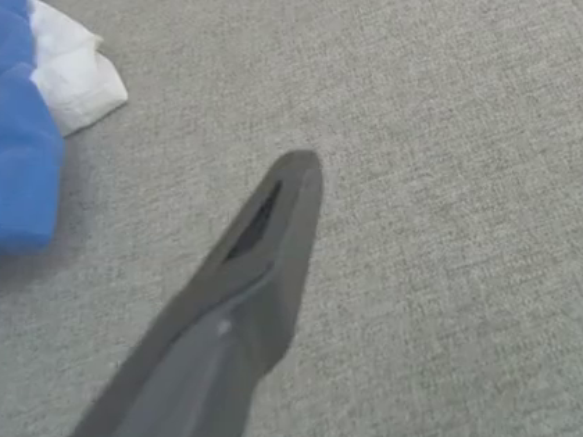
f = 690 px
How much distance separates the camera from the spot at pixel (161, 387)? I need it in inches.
approximately 2.9 in
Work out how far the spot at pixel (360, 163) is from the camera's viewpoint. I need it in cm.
approximately 17.2 cm
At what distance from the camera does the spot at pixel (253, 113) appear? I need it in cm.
approximately 20.3 cm
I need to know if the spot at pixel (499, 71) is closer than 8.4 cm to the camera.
no
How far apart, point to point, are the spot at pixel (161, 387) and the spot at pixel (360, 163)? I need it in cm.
approximately 10.8 cm
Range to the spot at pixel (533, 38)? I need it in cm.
approximately 17.6 cm
